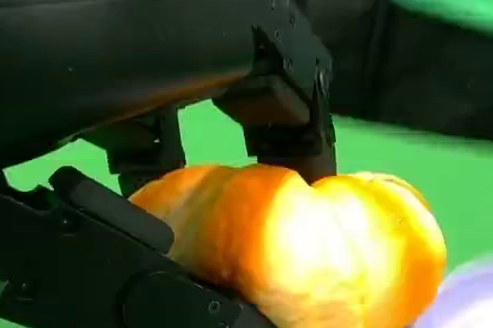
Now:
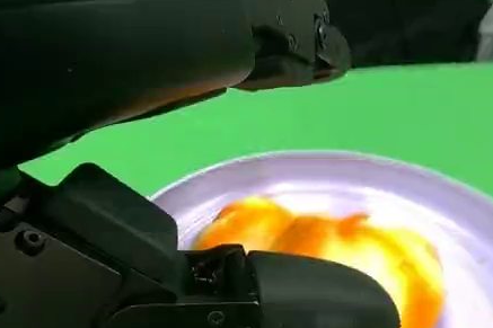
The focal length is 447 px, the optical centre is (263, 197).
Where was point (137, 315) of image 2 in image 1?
on the gripper
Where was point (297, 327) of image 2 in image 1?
on the gripper
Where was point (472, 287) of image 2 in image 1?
out of view
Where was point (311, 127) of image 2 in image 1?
out of view
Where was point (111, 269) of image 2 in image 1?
on the gripper
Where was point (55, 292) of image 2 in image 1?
on the gripper
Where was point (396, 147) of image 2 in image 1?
out of view
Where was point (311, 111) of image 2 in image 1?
out of view
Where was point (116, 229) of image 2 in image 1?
on the gripper
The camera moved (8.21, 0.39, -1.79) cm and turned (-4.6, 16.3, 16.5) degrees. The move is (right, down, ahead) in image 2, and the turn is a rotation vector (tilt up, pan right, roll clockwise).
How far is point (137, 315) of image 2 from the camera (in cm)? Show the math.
Match in image 1: it moves with the camera, so can't triangulate
Estimated depth ≈ 8.4 cm
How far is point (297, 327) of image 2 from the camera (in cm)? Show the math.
Match in image 1: it moves with the camera, so can't triangulate
Estimated depth ≈ 9.7 cm
